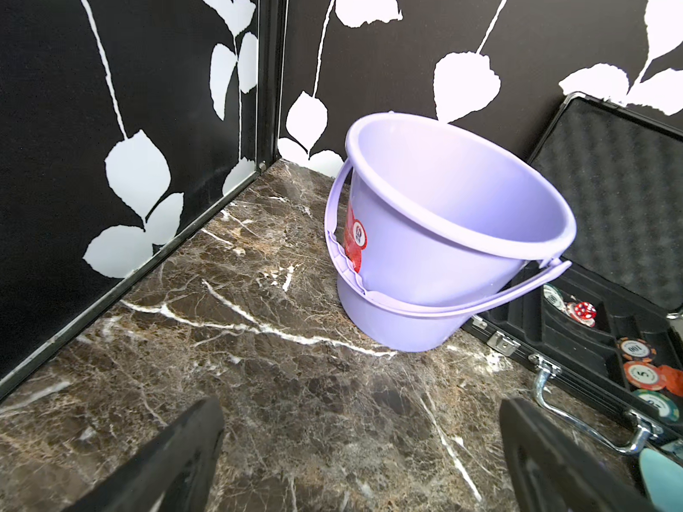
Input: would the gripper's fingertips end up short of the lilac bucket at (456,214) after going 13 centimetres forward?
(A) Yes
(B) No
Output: (A)
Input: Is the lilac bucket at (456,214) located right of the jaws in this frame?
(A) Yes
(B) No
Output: (A)
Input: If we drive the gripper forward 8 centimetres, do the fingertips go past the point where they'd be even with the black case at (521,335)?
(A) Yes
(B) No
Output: (B)
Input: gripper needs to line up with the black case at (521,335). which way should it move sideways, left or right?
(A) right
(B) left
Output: (A)
